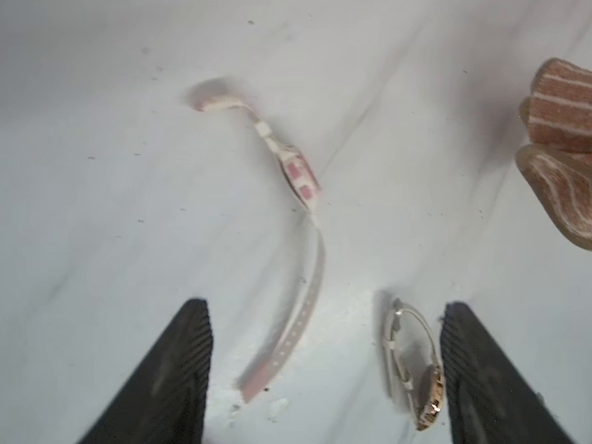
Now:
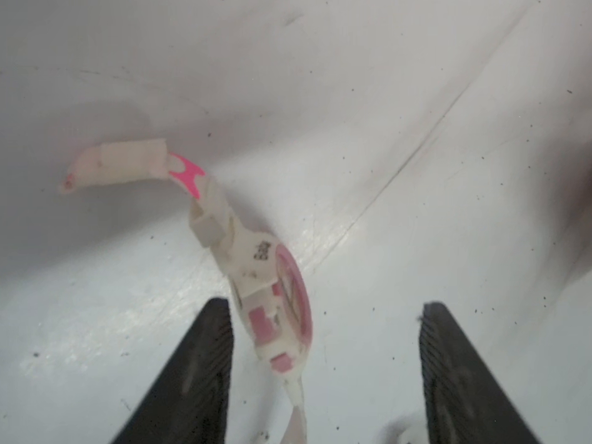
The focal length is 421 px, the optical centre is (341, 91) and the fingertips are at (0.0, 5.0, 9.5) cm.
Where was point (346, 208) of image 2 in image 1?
[333, 140]
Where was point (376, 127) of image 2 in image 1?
[343, 94]
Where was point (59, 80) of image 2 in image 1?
[184, 70]
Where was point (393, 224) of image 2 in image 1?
[363, 151]
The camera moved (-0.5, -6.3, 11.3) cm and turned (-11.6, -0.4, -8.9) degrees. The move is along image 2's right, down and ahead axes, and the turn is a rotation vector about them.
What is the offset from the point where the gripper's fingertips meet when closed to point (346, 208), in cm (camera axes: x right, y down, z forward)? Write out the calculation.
Same point in image 1: (333, 140)
Lens distortion: small
With the camera's turn undone = (333, 140) rotated by (11.6, 0.4, 8.9) degrees = (335, 53)
Parallax in y = 53 - 208 = -155 px
Pixels from centre = 53 - 91 = -38 px
Depth = (focal length * move down - pixels from centre * move ahead) / parallax = (421 * (-6.3) - (-38) * 11.3) / (-155) = (-2652.3 - (-429.4)) / (-155) = -2222.9 / (-155) = 14.3 cm
Right of the camera ~ 0.2 cm
Down from the camera ~ 3.7 cm
From the fingertips = (right, down, depth) - fingertips = (0.2, 3.7, 14.3) - (0.0, 5.0, 9.5) = (0.2, -1.3, 4.8) cm
If I closed now, would that point be between the fingertips? no
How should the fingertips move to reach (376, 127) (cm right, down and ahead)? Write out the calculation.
Same point in image 1: (343, 94)
Lens distortion: small
With the camera's turn undone = (343, 94) rotated by (11.6, 0.4, 8.9) degrees = (352, 9)
Parallax in y = 9 - 127 = -118 px
Pixels from centre = 9 - 91 = -82 px
Depth = (focal length * move down - pixels from centre * move ahead) / parallax = (421 * (-6.3) - (-82) * 11.3) / (-118) = (-2652.3 - (-926.6)) / (-118) = -1725.7 / (-118) = 14.6 cm
Right of the camera = (x - centre x) * depth / focal length = (376 - 341) * 14.6 / 421 = 1.2 cm
Down from the camera = (y - centre y) * depth / focal length = (127 - 91) * 14.6 / 421 = 1.2 cm
From the fingertips = (right, down, depth) - fingertips = (1.2, 1.2, 14.6) - (0.0, 5.0, 9.5) = (1.2, -3.8, 5.1) cm
If I closed now, would that point be between the fingertips? no
